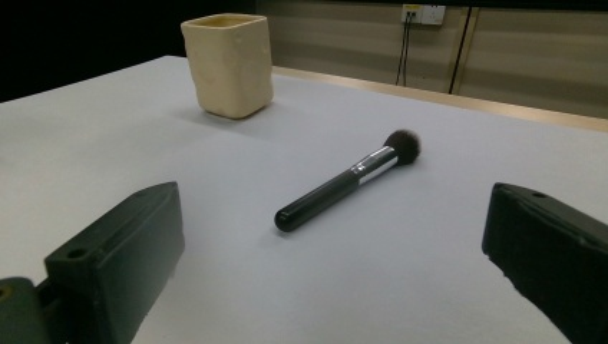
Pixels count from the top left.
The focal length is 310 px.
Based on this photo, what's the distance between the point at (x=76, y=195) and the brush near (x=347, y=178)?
9 inches
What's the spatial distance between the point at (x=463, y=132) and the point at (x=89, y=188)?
15 inches
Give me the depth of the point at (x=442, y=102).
18 inches
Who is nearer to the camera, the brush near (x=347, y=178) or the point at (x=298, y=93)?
the brush near (x=347, y=178)
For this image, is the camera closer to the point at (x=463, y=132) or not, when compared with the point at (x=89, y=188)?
nope
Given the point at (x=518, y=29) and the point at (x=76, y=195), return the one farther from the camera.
the point at (x=518, y=29)
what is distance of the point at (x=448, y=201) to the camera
10 inches
